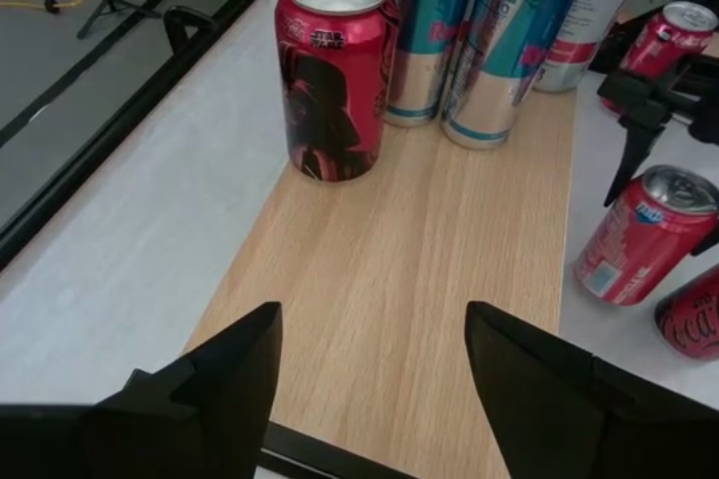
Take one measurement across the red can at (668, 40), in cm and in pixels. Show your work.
Actual size ≈ 5.3 cm
Edges: (646, 24), (686, 53)
Apparent size = √((686 − 646)² + (53 − 24)²) = 49 px
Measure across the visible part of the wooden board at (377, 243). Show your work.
Actual size ≈ 18.9 cm
Edges: (265, 206), (558, 305)
Apparent size = √((558 − 265)² + (305 − 206)²) = 309 px
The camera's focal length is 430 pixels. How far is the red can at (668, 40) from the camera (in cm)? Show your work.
Depth = focal length × actual size ÷ apparent size = 430 × 5.3 ÷ 49 = 46.5 cm
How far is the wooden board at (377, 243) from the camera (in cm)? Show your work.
Depth = focal length × actual size ÷ apparent size = 430 × 18.9 ÷ 309 = 26.3 cm
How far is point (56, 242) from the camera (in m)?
0.440
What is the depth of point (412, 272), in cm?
26.1
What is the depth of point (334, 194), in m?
0.291
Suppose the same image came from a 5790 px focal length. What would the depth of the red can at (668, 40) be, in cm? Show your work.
Depth = focal length × actual size ÷ apparent size = 5790 × 5.3 ÷ 49 = 626.3 cm
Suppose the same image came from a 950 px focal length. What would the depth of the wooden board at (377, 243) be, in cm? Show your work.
Depth = focal length × actual size ÷ apparent size = 950 × 18.9 ÷ 309 = 58.1 cm
